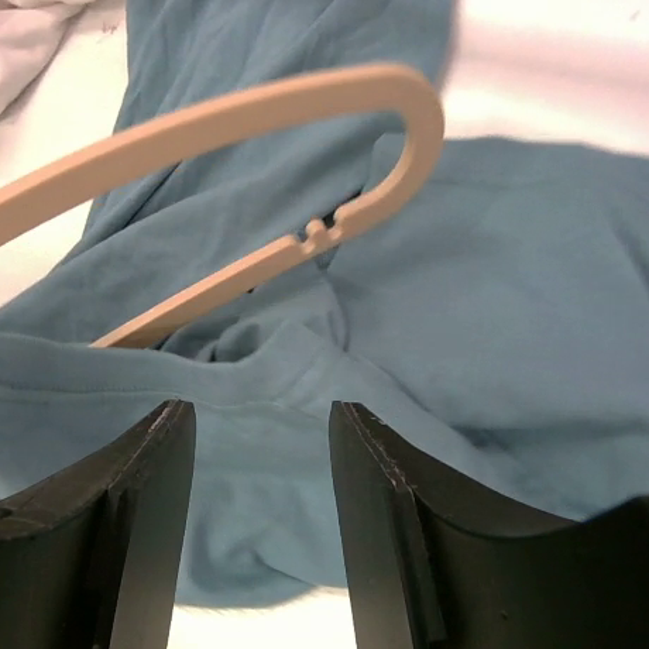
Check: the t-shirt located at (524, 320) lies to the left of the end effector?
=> Nope.
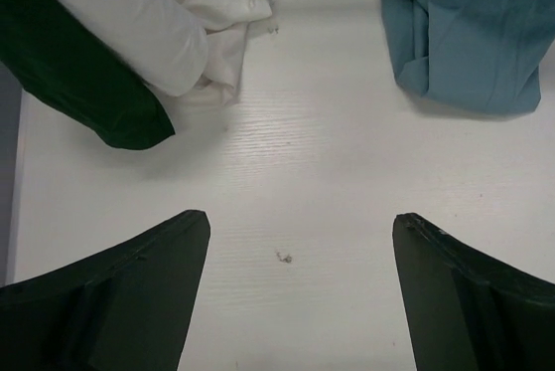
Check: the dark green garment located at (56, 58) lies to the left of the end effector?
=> Yep.
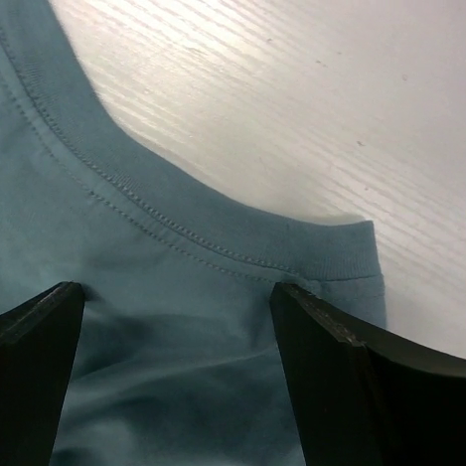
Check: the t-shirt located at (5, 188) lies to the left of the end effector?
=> Yep.
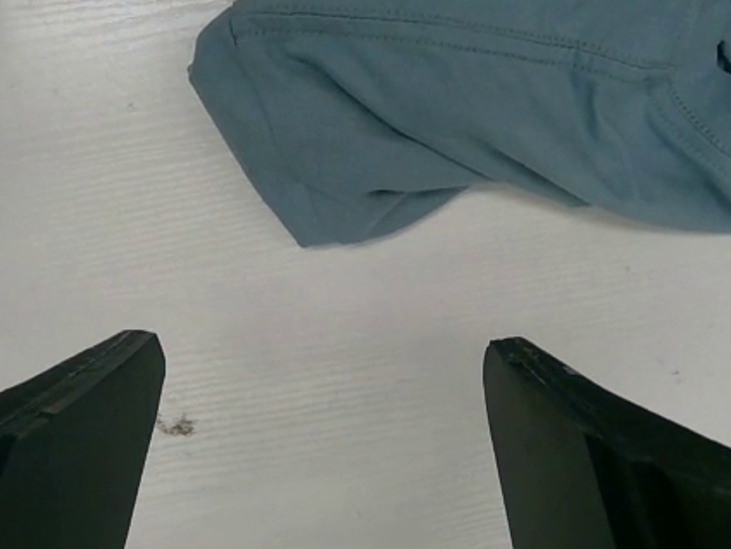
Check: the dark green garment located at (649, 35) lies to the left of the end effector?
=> Nope.
